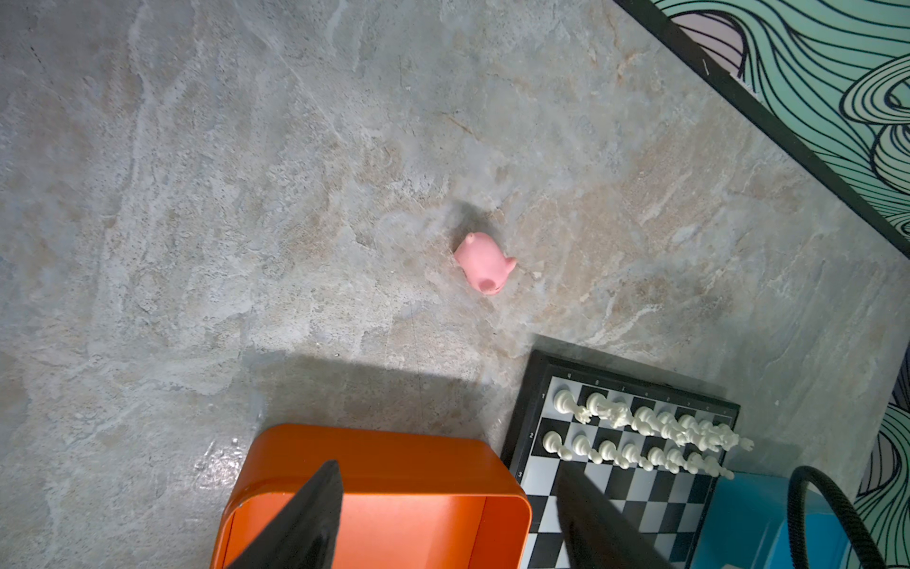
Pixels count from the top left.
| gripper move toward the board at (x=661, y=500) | right: 22 centimeters, down: 24 centimeters and forward: 14 centimeters |
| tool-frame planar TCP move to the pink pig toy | right: 3 centimeters and up: 0 centimeters |
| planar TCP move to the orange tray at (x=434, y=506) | left: 1 centimeter and down: 17 centimeters |
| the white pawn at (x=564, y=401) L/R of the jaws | right |
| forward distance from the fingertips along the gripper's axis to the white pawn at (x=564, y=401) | 13 centimeters |
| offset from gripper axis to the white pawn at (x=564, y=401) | right: 10 centimeters and down: 10 centimeters |
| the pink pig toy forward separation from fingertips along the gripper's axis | 14 centimeters |
